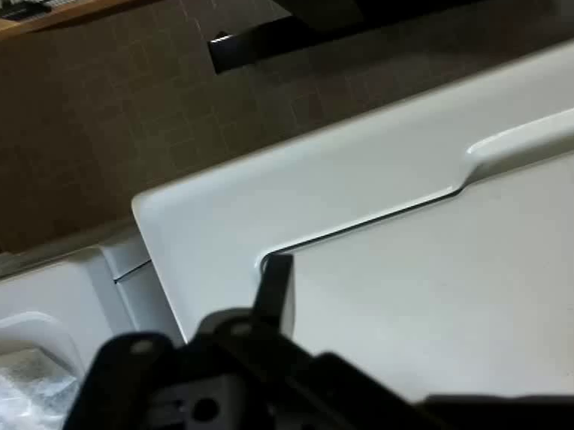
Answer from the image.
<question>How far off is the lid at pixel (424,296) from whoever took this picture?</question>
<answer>around 17.0 in</answer>
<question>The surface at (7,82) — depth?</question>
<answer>around 58.4 in</answer>
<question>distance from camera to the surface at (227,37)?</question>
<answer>around 47.1 in</answer>
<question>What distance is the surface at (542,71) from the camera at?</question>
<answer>around 14.9 in</answer>
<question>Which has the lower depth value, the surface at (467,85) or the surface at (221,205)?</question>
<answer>the surface at (467,85)</answer>
